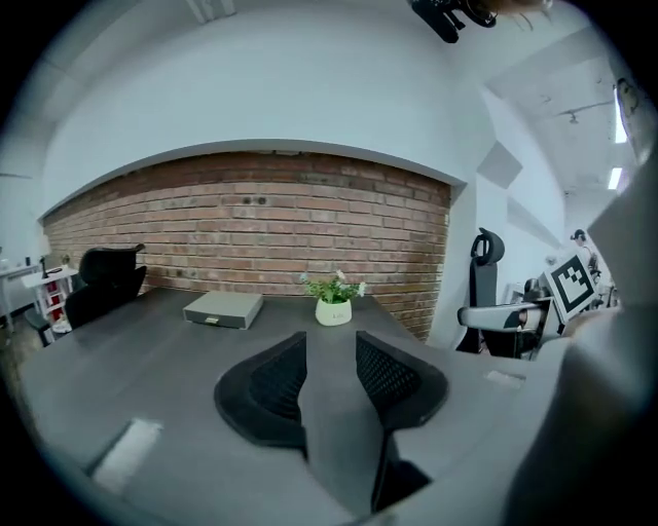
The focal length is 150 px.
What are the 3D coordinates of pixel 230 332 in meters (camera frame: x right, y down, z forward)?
(-0.302, 0.217, 0.393)

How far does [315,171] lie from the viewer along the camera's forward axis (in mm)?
644

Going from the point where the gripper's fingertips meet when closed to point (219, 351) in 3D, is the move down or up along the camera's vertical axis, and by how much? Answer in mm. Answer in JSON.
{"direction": "down", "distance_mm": 179}

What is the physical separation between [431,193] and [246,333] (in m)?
1.082

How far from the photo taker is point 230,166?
57.3 centimetres

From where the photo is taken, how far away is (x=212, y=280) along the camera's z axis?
63.2 cm

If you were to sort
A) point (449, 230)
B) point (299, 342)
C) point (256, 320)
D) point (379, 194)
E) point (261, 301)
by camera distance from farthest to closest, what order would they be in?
point (449, 230) → point (379, 194) → point (261, 301) → point (256, 320) → point (299, 342)

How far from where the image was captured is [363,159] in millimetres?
622

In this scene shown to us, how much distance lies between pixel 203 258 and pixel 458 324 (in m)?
1.407

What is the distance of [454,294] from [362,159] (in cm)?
90.9

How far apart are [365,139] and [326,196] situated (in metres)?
0.296

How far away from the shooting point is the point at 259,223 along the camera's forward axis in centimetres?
63.9

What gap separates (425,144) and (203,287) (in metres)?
1.272

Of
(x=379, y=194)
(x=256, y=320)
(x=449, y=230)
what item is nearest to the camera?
(x=256, y=320)

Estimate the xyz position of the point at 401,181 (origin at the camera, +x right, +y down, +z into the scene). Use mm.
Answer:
(364, -412, 722)

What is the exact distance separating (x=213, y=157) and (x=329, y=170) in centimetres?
56.0

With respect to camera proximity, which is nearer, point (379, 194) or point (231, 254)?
point (231, 254)

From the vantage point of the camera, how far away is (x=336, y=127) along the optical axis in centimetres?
50.3

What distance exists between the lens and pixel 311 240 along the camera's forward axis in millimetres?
691

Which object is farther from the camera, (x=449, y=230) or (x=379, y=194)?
(x=449, y=230)

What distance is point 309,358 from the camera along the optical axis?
13.52 inches

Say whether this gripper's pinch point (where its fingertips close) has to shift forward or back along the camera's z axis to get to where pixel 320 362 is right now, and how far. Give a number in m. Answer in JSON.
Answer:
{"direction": "forward", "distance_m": 0.222}

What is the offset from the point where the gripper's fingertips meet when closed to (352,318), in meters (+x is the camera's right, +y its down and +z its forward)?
(0.067, 0.163, 0.435)

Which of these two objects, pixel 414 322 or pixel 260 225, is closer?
pixel 260 225

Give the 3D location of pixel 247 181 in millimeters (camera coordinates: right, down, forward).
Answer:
(-375, -351, 599)

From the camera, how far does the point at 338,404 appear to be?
22.5 centimetres

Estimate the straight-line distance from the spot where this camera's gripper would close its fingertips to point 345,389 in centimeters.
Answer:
25.6
